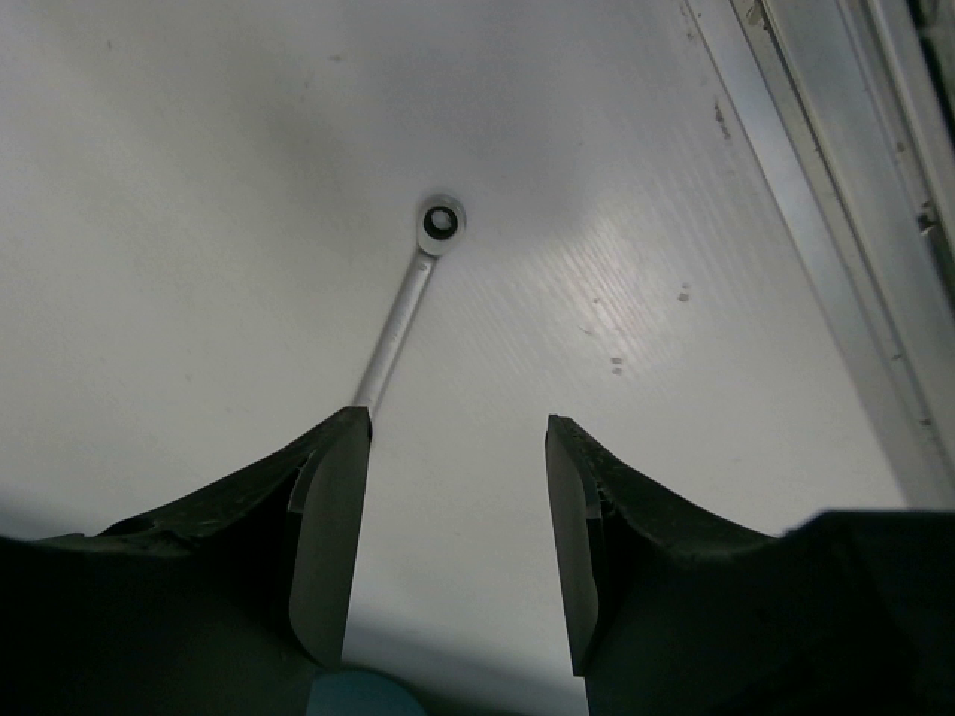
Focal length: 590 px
### So is the silver rod at pixel (373, 387) left of the fingers, or right of them?
(a) right
(b) left
b

### How far back from the lens is the silver rod at pixel (373, 387)?
(a) 10.6 inches
(b) 15.0 inches
a

